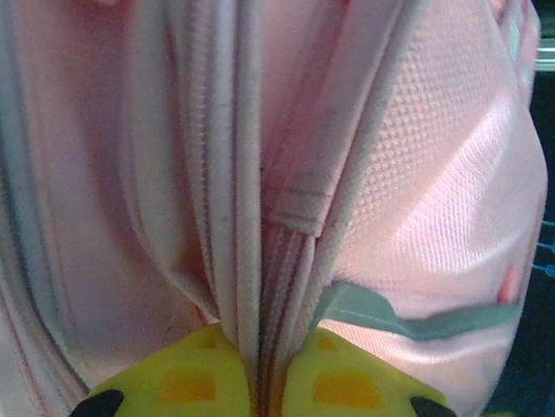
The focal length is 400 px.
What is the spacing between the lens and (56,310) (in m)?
0.113

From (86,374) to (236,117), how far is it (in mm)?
94

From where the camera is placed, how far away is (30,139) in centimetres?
10.3

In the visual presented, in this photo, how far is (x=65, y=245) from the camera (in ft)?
0.364

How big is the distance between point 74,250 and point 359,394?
0.283 feet

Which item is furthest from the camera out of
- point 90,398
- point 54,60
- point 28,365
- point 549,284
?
point 549,284

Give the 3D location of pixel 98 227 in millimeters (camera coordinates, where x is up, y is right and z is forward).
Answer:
(-5, -51, 113)

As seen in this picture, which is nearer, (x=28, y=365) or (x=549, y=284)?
(x=28, y=365)

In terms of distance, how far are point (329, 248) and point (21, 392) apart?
4.63 inches

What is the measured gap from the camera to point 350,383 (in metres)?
0.070

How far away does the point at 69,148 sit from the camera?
0.351ft

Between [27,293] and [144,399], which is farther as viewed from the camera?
[27,293]

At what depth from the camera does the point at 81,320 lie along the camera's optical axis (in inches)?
4.55

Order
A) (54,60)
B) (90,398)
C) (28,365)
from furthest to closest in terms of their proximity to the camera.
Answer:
1. (28,365)
2. (54,60)
3. (90,398)

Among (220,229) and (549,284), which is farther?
(549,284)

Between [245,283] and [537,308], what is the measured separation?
74.5 centimetres

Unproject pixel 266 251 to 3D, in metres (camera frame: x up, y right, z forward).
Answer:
(-0.008, -0.002, 0.080)

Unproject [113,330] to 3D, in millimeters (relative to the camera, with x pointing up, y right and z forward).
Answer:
(-36, -49, 118)

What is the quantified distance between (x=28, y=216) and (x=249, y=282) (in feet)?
0.234

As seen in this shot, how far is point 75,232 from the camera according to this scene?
0.111 m

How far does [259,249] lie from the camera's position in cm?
7.8

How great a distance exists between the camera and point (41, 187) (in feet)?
0.349
